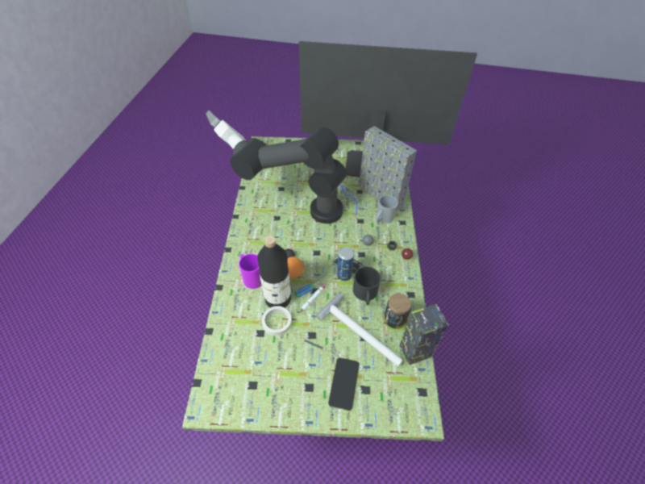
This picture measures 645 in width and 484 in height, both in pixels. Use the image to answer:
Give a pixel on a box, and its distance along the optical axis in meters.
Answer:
(385, 166), 1.497 meters

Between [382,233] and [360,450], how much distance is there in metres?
1.081

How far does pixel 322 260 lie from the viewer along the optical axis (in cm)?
145.6

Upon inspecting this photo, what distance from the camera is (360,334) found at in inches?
49.38

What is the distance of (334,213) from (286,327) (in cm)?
50.5

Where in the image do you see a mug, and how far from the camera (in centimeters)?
(386, 213), 152.9 centimeters

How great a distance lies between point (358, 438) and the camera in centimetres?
193.8

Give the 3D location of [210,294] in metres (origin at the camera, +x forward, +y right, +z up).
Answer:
(2.428, -0.677, -0.318)

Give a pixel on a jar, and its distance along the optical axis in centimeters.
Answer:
(397, 310), 120.9 centimeters

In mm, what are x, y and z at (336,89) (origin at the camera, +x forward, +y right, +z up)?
(1520, 53, 572)

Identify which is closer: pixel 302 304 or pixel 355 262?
pixel 302 304

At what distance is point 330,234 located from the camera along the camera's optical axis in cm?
153.3

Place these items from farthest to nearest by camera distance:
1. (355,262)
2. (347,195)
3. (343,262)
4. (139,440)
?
(139,440) > (347,195) > (355,262) > (343,262)

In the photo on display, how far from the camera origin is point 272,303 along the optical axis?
1.297 metres

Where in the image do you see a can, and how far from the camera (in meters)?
[345, 263], 1.313 meters

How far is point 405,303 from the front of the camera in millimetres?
1225

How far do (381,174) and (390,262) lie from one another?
13.46 inches

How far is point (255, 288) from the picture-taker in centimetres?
137.4

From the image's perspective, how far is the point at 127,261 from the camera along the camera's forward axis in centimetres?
257.3

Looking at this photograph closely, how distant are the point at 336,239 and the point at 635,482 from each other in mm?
1791

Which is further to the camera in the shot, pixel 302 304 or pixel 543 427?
pixel 543 427
